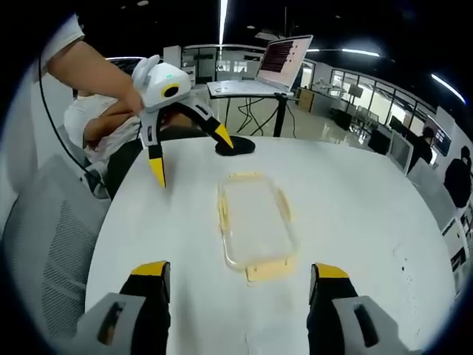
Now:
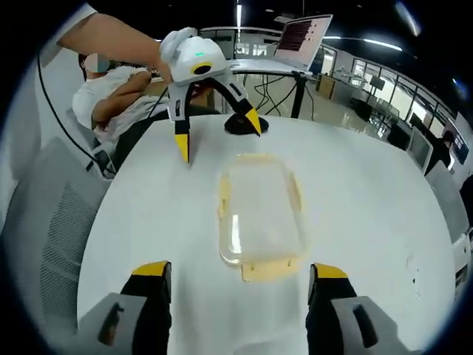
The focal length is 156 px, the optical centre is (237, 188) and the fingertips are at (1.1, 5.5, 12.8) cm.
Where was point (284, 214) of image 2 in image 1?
[276, 223]
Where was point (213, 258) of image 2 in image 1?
[218, 264]
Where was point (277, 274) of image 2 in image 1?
[276, 272]
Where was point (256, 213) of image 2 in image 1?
[252, 224]
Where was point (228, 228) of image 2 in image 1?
[230, 238]
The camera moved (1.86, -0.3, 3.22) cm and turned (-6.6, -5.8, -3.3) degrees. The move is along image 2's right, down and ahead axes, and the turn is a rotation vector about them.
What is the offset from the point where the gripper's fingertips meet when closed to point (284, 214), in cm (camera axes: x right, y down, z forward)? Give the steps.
In image 1: (276, 223)
Lens distortion: small
With the camera's turn undone = (276, 223) rotated by (6.6, 5.8, 3.3) degrees = (291, 208)
Shift in x = 291 - 284 = 7 px, too small to triangulate
Depth ≈ 20.7 cm
Right of the camera ≈ 6.5 cm
Down from the camera ≈ 3.5 cm
From the fingertips = (right, down, depth) - fingertips = (6.5, 3.5, 20.7) - (1.1, 5.5, 12.8) = (5.4, -2.0, 7.9) cm
Between the fingers? no
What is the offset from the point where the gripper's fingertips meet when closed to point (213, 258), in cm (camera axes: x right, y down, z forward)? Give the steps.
In image 1: (218, 264)
Lens distortion: small
With the camera's turn undone = (218, 264) rotated by (6.6, 5.8, 3.3) degrees = (231, 242)
Shift in x = 231 - 213 = 18 px
Pixels from centre = 231 - 237 = -6 px
Depth = (focal length · move right - pixels from centre · move ahead) / shift = (156 · 1.86 - (-6) · 3.22) / 18 = (290.16 - (-19.32)) / 18 = 309.48 / 18 = 17.2 cm
Right of the camera ≈ -2.8 cm
Down from the camera ≈ 8.3 cm
From the fingertips = (right, down, depth) - fingertips = (-2.8, 8.3, 17.2) - (1.1, 5.5, 12.8) = (-3.9, 2.8, 4.4) cm
Between the fingers? no
